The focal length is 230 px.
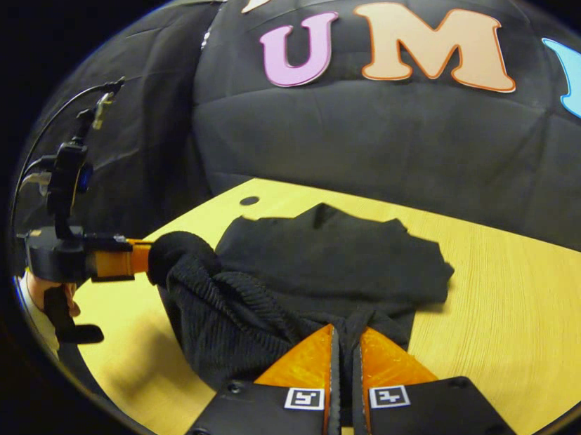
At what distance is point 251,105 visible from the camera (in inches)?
26.66

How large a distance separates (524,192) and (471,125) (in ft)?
0.703

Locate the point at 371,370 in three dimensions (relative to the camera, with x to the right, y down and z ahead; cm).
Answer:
(3.1, 7.2, 7.2)

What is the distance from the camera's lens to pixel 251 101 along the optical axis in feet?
2.193

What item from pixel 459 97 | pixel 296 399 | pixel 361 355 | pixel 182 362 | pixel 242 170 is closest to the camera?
pixel 296 399

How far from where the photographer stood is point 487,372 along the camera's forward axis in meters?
0.114

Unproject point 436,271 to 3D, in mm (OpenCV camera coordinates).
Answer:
(185, 75, 245)

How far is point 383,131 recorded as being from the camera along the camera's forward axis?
502 millimetres

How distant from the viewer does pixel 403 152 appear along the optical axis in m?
0.492

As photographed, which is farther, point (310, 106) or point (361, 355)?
point (310, 106)

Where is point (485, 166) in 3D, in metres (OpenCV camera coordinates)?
(0.418, -0.152, 0.370)

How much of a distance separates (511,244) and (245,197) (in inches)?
24.85

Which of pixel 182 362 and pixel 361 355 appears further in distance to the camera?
pixel 182 362

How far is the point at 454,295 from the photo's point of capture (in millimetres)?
224

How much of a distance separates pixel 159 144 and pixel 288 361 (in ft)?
3.338

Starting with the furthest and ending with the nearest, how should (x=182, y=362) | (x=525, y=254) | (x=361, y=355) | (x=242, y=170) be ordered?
1. (x=242, y=170)
2. (x=525, y=254)
3. (x=182, y=362)
4. (x=361, y=355)

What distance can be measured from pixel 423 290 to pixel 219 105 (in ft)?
2.942

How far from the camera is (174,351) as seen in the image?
0.215m

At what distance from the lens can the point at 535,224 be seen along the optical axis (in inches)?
12.54

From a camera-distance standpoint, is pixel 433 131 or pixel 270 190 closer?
pixel 433 131

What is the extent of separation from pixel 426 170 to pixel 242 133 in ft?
1.983

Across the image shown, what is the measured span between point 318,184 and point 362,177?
0.472 feet

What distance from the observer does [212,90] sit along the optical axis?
0.734 metres
